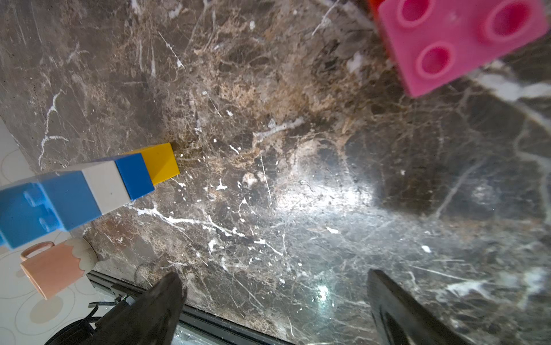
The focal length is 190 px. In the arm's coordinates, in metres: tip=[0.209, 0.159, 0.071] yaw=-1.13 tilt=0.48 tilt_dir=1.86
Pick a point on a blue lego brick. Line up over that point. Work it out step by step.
Blue lego brick: pixel (46, 203)
Where the gripper would land: (314, 211)
Gap right in the image ≈ -0.137 m
Gap up in the image ≈ 0.021 m
Image right, in the arm's axes = (cos(yaw), sin(yaw)) = (cos(-1.13), sin(-1.13)) = (0.427, -0.904)
Image up, in the arm's axes = (-sin(yaw), cos(yaw)) = (0.904, 0.427)
Move = gap right × image right + gap up × image up = -0.137 × (0.427, -0.904) + 0.021 × (0.904, 0.427) = (-0.040, 0.133) m
Target = tip + move = (0.209, 0.159) + (-0.040, 0.133) = (0.169, 0.292) m
Length of the move = √((-0.040)² + 0.133²) = 0.139 m
Lined up already (within 0.02 m)? 0.139 ≥ 0.02, so no
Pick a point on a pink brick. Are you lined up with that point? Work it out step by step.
Pink brick: pixel (442, 37)
Where the gripper would land: (314, 211)
Gap right in the image ≈ 0.043 m
Gap up in the image ≈ 0.097 m
Image right, in the arm's axes = (cos(yaw), sin(yaw)) = (cos(-1.13), sin(-1.13)) = (0.427, -0.904)
Image up, in the arm's axes = (-sin(yaw), cos(yaw)) = (0.904, 0.427)
Move = gap right × image right + gap up × image up = 0.043 × (0.427, -0.904) + 0.097 × (0.904, 0.427) = (0.106, 0.003) m
Target = tip + move = (0.209, 0.159) + (0.106, 0.003) = (0.315, 0.162) m
Length of the move = √(0.106² + 0.003²) = 0.106 m
Lined up (within 0.02 m)? 0.106 ≥ 0.02, so no
